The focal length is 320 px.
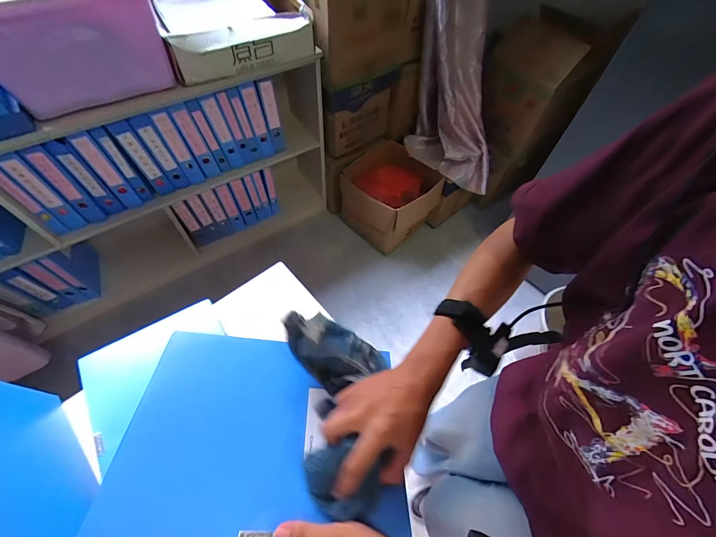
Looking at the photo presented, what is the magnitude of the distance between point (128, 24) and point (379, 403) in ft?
3.379

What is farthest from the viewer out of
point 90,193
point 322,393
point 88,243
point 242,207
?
point 242,207

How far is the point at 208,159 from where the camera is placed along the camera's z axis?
118.7cm

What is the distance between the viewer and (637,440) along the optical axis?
0.862ft

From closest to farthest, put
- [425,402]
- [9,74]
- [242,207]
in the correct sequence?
[425,402] < [9,74] < [242,207]

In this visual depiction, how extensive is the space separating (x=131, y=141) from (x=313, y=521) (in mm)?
1151

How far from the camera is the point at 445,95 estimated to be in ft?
4.179

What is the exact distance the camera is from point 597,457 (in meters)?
0.304

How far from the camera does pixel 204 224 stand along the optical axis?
141.0 centimetres

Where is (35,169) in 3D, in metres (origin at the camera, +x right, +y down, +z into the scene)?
(-0.911, -0.279, 0.912)

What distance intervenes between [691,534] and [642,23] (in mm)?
1103

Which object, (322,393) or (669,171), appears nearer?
(669,171)

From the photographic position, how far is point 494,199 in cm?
169.4

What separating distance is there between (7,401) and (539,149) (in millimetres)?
1864

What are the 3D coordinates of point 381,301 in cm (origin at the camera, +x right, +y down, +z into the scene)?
(10.9, 15.4, 149.5)

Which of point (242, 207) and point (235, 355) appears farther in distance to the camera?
point (242, 207)

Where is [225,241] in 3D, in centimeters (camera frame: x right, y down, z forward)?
(-63.3, -13.0, 154.5)

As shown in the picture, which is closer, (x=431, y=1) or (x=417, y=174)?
(x=431, y=1)

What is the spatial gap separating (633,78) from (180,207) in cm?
157.0

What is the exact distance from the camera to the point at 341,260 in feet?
5.896

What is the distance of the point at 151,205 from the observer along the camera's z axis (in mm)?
1206

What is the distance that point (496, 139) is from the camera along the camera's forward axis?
1.426m

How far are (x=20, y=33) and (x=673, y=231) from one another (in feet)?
3.887
